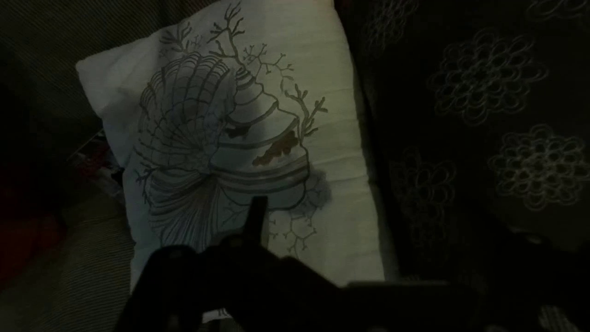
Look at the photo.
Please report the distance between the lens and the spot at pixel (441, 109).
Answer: 10.1 in
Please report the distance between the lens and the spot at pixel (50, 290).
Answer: 24.4 in
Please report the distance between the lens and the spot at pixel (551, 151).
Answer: 8.0 in
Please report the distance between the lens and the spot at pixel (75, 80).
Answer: 21.5 in
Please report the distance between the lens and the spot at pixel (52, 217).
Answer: 26.4 in
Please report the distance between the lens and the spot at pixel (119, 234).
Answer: 24.4 in
